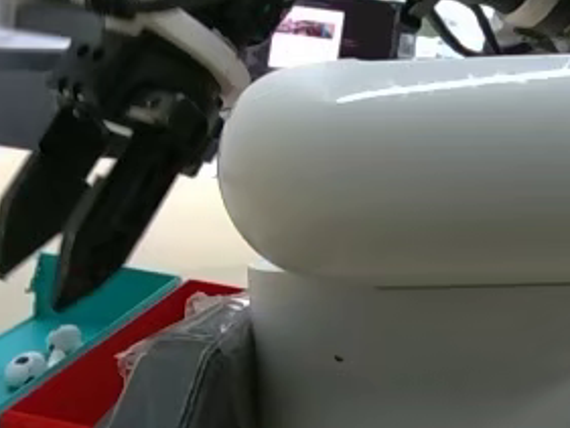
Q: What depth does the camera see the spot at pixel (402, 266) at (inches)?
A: 3.1 inches
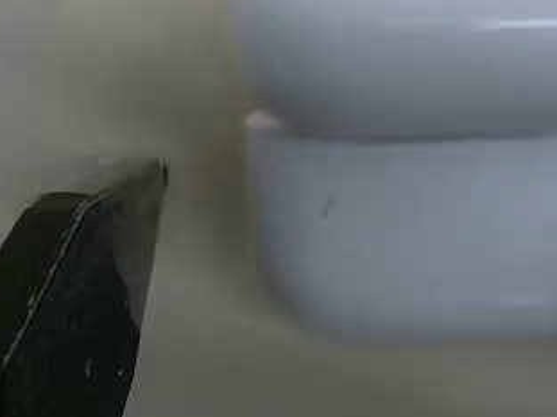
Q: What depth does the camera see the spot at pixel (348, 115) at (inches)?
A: 2.9 inches
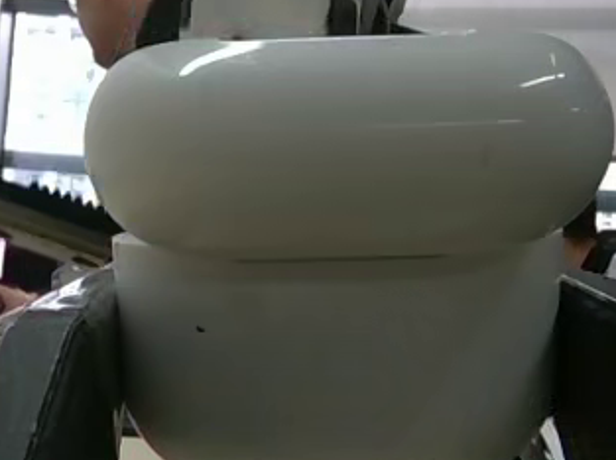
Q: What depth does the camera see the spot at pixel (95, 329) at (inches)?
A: 3.4 inches
